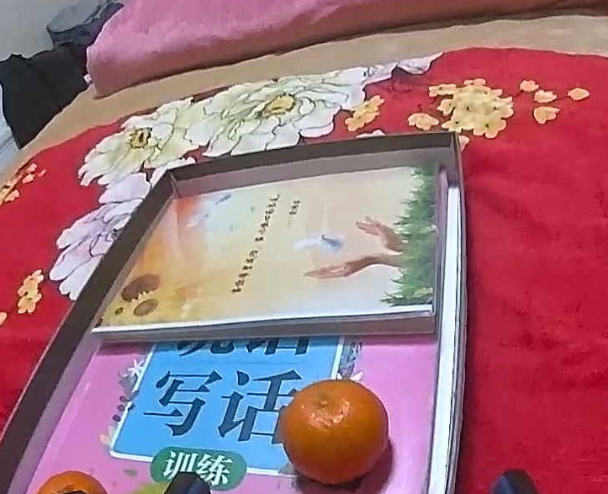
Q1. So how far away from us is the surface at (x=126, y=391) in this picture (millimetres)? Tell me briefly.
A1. Somewhere near 269 mm.

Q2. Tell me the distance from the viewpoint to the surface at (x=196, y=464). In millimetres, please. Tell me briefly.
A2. Roughly 219 mm from the viewpoint.

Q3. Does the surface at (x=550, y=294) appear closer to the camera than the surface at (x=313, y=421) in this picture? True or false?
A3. False.

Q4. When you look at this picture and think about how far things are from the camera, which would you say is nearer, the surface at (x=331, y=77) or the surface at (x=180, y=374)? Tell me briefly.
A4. It looks like the surface at (x=180, y=374) is nearer.

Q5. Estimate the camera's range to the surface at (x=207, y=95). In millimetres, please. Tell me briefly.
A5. About 548 mm from the camera.

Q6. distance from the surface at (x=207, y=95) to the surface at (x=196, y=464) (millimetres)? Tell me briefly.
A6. roughly 427 mm

